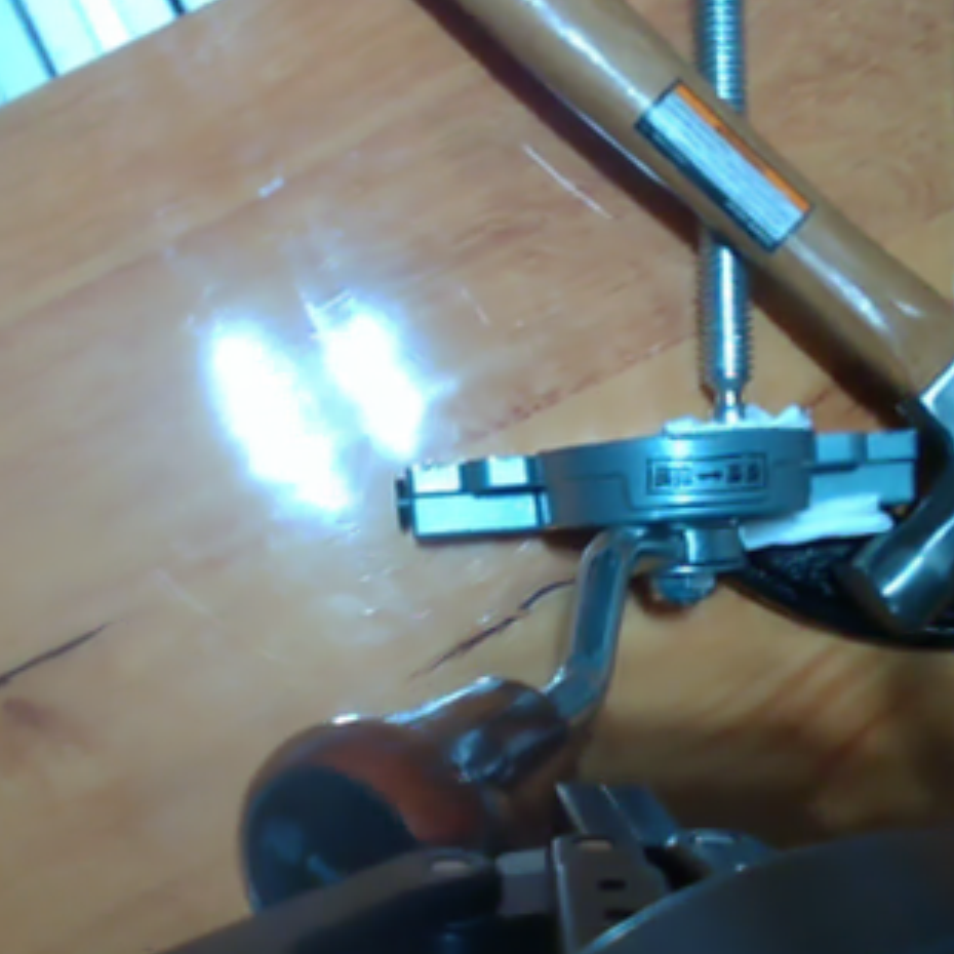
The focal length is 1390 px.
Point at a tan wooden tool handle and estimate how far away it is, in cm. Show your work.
Position in the image: (577, 35)
Edges: (654, 174), (718, 104)
Size in pixels = √((718 − 654)² + (174 − 104)²) = 95 px
Real size ≈ 2.6 cm
Depth = focal length × real size ÷ size in pixels = 1390 × 2.6 ÷ 95 = 38.0 cm
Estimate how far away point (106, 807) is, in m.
0.44
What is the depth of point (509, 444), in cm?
44.4
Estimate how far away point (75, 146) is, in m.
0.45
